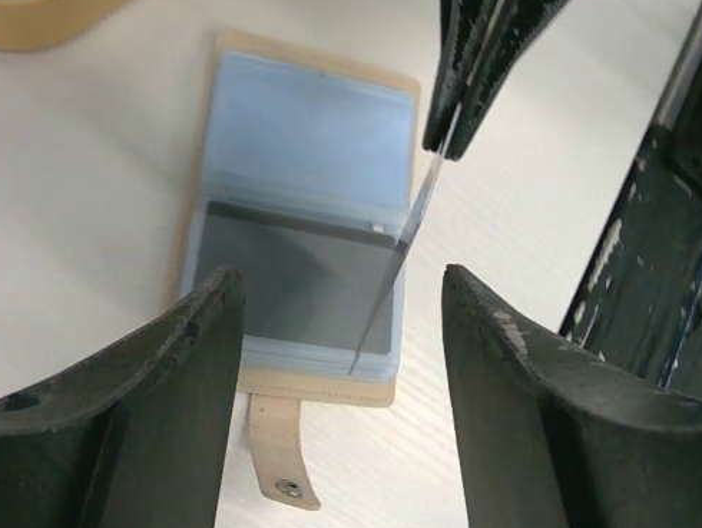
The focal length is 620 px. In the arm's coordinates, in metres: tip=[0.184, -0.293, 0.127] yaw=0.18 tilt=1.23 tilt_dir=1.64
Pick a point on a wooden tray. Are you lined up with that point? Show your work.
Wooden tray: pixel (33, 22)
Going straight down, the gripper lands at: (260, 333)
Offset right in the image ≈ -0.096 m
Offset up in the image ≈ 0.110 m
Image right, in the arm's axes = (cos(yaw), sin(yaw)) = (cos(0.18), sin(0.18)) = (0.984, 0.179)
Image up, in the arm's axes = (-sin(yaw), cos(yaw)) = (-0.179, 0.984)
Move = offset right × image right + offset up × image up = -0.096 × (0.984, 0.179) + 0.110 × (-0.179, 0.984) = (-0.114, 0.091) m
New position = tip + move = (0.184, -0.293) + (-0.114, 0.091) = (0.070, -0.202) m
Length of the move = √((-0.114)² + 0.091²) = 0.146 m
Lined up (within 0.02 m)? 0.146 ≥ 0.02, so no
